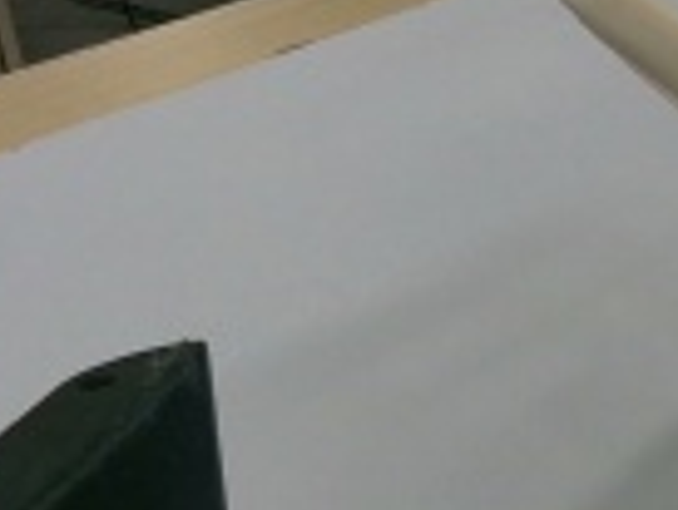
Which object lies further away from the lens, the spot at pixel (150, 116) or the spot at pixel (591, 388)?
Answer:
Farther: the spot at pixel (150, 116)
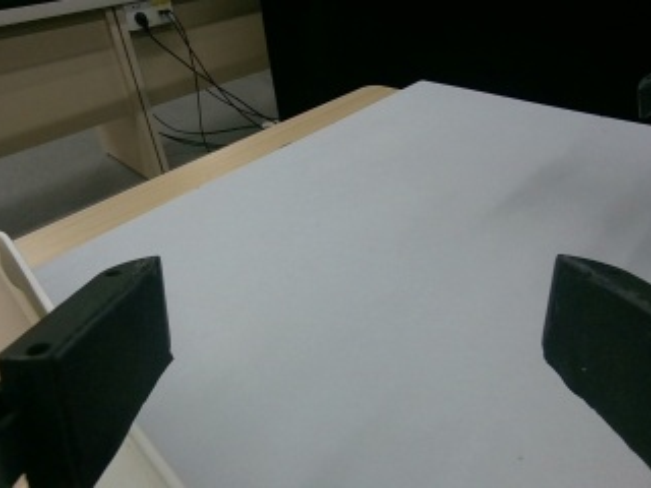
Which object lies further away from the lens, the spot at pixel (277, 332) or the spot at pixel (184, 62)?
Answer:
Farther: the spot at pixel (184, 62)
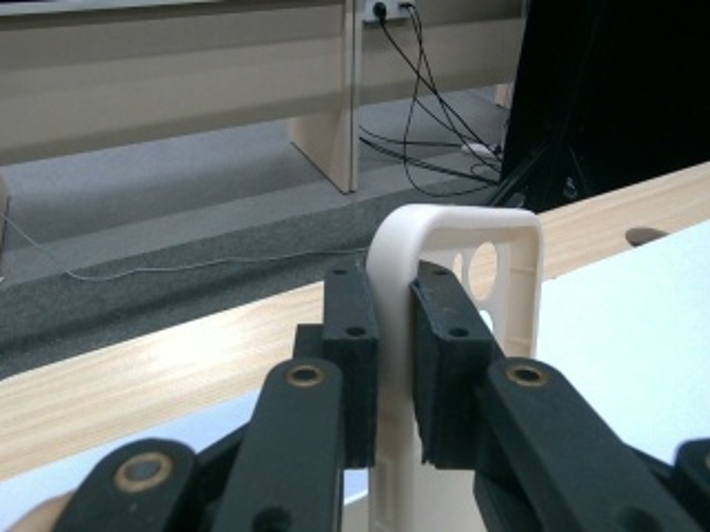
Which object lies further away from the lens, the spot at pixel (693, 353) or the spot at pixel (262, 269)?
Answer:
Farther: the spot at pixel (262, 269)
